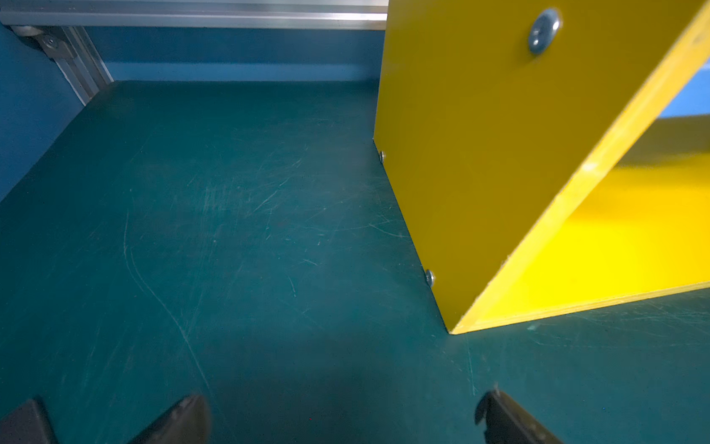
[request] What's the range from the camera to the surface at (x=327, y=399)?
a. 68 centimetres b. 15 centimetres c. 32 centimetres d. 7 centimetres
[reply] b
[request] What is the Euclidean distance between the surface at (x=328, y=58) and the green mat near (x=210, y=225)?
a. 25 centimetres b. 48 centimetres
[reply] a
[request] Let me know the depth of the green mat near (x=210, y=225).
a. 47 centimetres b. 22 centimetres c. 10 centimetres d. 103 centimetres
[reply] b
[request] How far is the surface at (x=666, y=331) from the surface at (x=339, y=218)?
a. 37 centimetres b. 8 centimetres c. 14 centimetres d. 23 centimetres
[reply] d
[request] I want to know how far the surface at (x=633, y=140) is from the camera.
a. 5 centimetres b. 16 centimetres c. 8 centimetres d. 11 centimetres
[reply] c
